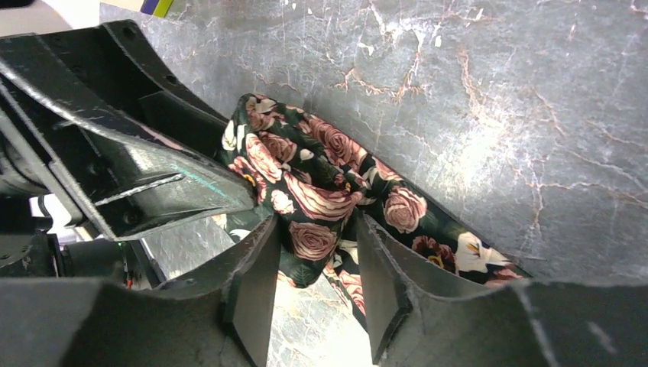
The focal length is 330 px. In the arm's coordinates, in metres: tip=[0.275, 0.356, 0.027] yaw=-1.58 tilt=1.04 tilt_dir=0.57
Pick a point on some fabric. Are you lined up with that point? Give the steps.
Fabric: at (318, 179)
Spot straight below the gripper: (318, 221)
Error right in the picture ~ 0.007 m
Error up in the picture ~ 0.019 m
Picture right, in the arm's axes = (cos(yaw), sin(yaw)) = (cos(-1.58), sin(-1.58)) = (-0.009, -1.000)
Picture up, in the arm's axes = (-sin(yaw), cos(yaw)) = (1.000, -0.009)
Move = error right * picture right + error up * picture up = 0.007 * (-0.009, -1.000) + 0.019 * (1.000, -0.009) = (0.019, -0.007) m
New position = tip + move = (0.275, 0.356) + (0.019, -0.007) = (0.294, 0.349) m
Length of the move = sqrt(0.019**2 + (-0.007)**2) = 0.02025 m
Lined up (within 0.02 m)? 0.02025 >= 0.02, so no
